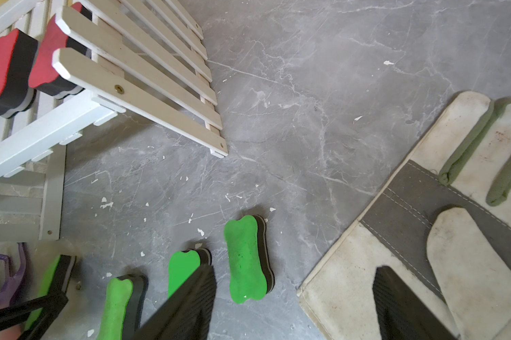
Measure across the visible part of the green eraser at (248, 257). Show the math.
Actual size ≈ 3.8 cm
Edges: (228, 261), (267, 255)
Size in the image = √((267 - 228)² + (261 - 255)²) = 39 px
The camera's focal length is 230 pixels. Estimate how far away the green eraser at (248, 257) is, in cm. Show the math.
Depth = focal length × actual size / size in the image = 230 × 3.8 / 39 = 22.4 cm
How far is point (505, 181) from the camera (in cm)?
18.9
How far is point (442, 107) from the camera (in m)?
0.227
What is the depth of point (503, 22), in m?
0.232
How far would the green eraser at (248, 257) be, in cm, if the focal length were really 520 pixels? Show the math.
Depth = focal length × actual size / size in the image = 520 × 3.8 / 39 = 50.7 cm
